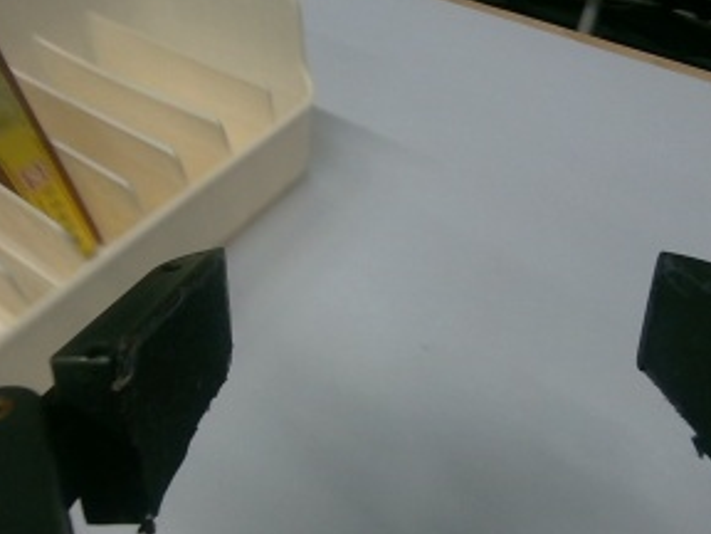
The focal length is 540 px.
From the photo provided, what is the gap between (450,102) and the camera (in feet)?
1.148

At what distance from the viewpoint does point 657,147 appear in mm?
323

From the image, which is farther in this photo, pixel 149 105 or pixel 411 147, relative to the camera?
pixel 411 147

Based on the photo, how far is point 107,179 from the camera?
0.690 ft

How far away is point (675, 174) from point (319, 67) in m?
0.240

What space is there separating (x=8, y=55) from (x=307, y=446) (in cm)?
23.0

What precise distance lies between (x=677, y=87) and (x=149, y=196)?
0.360m

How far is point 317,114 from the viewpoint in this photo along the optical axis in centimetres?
33.9

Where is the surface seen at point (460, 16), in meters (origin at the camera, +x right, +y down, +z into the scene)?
(0.087, -0.207, 0.434)

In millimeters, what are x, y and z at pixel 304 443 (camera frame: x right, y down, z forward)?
(-19, 66, 203)

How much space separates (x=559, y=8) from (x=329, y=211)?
1.823 meters

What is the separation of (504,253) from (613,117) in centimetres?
15.5

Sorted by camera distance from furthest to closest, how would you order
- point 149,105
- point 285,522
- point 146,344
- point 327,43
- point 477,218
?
point 327,43
point 477,218
point 149,105
point 285,522
point 146,344

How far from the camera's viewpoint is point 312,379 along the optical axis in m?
0.220

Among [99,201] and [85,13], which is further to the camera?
[85,13]

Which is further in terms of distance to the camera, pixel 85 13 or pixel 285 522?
pixel 85 13

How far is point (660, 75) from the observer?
1.243ft

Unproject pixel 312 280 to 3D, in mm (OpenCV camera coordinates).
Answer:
(-20, 6, 253)

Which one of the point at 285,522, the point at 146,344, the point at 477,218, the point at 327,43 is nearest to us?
the point at 146,344

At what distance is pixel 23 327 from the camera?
0.175 meters

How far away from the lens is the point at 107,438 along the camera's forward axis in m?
0.067

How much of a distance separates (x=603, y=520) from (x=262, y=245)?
0.184 meters

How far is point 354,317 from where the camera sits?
239 mm
